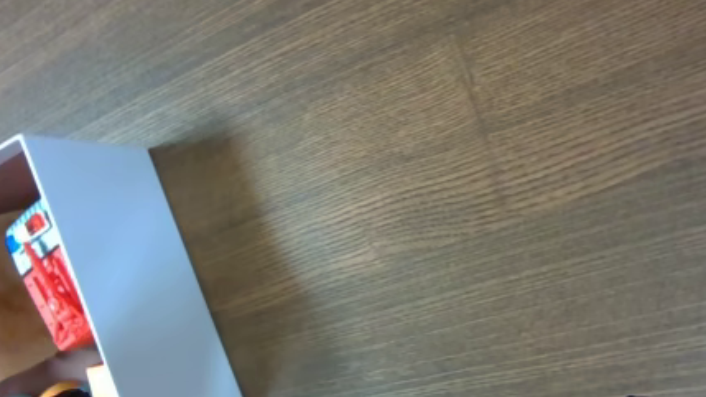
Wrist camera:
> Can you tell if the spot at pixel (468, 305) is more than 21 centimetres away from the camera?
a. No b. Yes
b
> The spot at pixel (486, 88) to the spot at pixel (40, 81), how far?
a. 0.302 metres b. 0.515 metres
a
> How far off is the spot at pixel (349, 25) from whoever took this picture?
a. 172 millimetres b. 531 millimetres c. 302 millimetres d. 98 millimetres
c
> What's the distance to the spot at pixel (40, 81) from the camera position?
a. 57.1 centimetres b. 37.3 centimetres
b
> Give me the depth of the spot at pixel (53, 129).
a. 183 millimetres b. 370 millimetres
b
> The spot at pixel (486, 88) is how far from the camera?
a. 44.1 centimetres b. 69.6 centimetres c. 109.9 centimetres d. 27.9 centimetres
d
